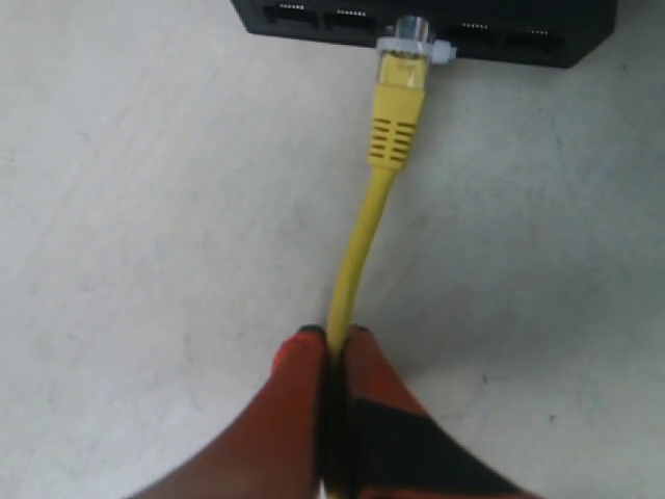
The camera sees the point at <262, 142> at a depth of 13.4 cm.
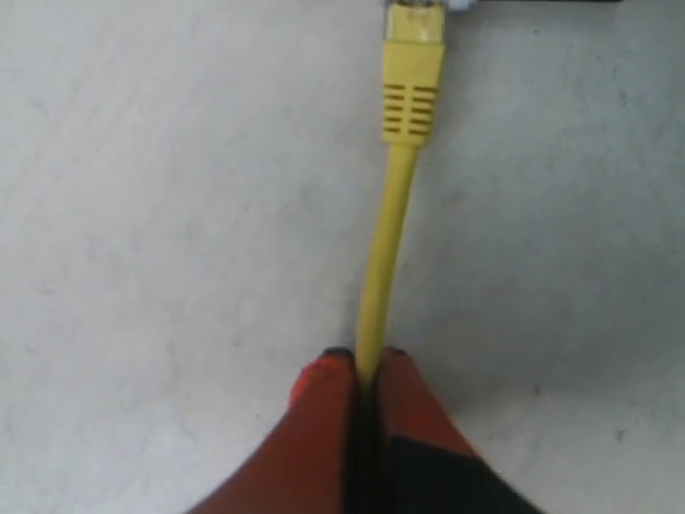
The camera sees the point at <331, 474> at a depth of 7.6 cm.
